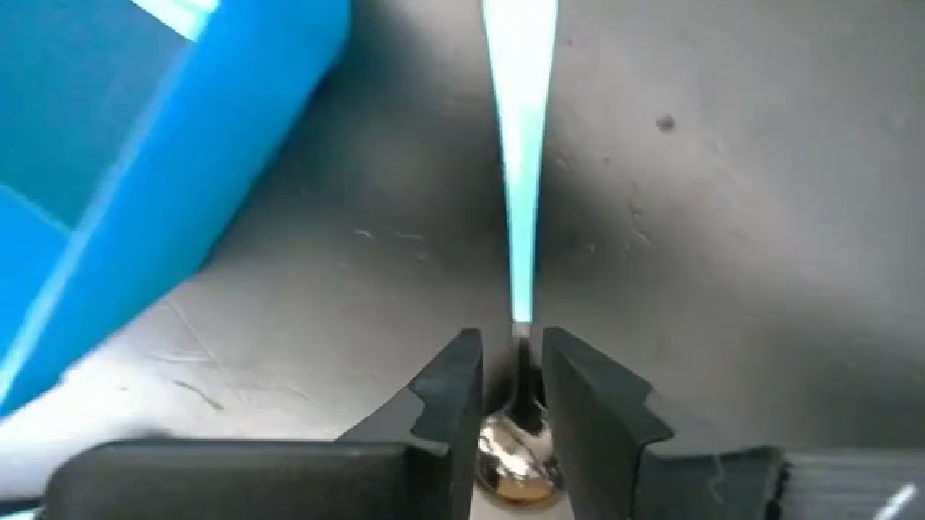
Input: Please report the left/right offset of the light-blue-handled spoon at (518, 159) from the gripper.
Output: 0.004 meters to the right.
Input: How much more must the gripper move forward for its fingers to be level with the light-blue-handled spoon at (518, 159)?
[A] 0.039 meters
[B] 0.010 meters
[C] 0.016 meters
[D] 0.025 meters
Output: [A] 0.039 meters
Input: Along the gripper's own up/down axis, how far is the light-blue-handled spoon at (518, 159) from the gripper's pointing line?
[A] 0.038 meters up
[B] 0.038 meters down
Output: [A] 0.038 meters up
